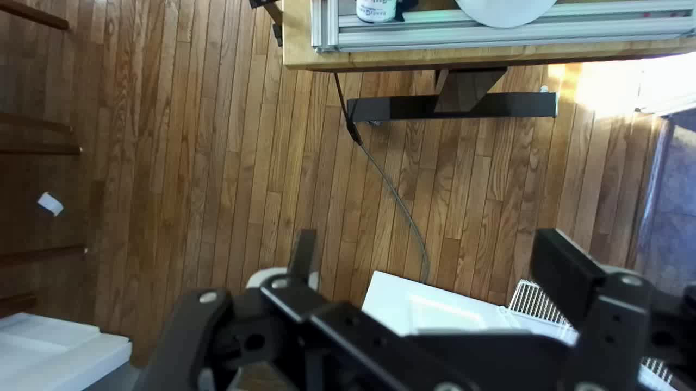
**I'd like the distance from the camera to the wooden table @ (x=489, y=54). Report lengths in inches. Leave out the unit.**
19.1

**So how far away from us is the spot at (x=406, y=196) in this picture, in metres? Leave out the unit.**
1.307

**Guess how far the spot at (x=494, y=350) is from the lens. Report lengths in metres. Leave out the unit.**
0.091

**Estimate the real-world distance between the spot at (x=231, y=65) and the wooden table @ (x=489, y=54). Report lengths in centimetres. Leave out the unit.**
111.0

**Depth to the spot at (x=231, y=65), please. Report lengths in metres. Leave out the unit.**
1.386

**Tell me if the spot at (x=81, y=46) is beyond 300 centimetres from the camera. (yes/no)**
no

